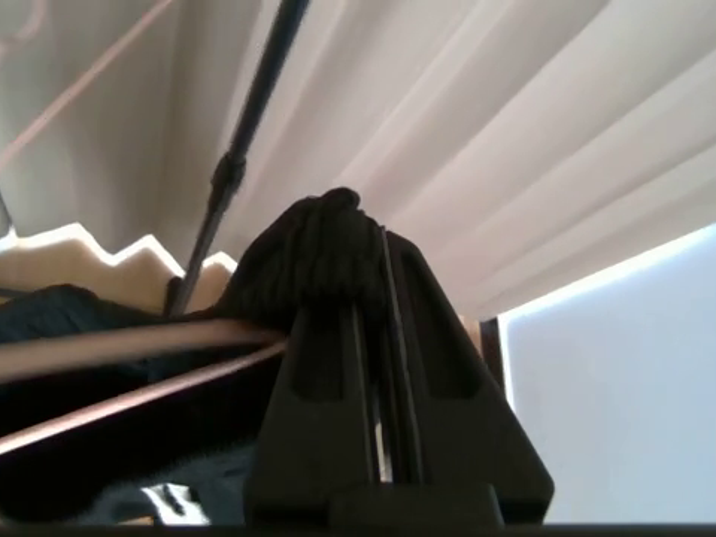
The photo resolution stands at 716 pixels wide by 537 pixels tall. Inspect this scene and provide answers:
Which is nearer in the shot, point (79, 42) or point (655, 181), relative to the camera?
point (79, 42)

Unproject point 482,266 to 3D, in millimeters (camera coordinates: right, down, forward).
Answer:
(333, -7, 1312)

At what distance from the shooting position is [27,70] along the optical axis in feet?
2.212

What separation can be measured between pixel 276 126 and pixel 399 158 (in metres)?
0.252

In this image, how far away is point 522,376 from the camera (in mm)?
1334

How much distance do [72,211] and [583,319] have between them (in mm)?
1239

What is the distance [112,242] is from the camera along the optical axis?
1185 mm

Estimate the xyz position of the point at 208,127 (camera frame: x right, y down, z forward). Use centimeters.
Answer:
(-26.0, -24.5, 81.5)

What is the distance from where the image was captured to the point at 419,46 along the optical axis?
0.696 meters

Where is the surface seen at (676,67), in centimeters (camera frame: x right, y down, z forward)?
(49.5, -31.3, 76.7)

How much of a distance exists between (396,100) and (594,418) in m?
0.867

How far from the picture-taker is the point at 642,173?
1001 mm

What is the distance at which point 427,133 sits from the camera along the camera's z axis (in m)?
0.885

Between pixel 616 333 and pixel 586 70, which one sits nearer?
pixel 586 70

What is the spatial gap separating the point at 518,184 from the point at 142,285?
91.3 cm

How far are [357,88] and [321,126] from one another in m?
0.110

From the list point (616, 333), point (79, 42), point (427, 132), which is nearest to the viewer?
point (79, 42)

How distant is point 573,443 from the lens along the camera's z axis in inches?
46.47

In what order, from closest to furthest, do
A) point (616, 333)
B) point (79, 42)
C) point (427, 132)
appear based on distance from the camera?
point (79, 42) → point (427, 132) → point (616, 333)

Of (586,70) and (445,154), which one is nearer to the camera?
(586,70)

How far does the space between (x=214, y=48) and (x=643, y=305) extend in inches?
40.26

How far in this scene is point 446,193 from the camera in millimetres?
1042

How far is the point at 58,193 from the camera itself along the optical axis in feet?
3.269
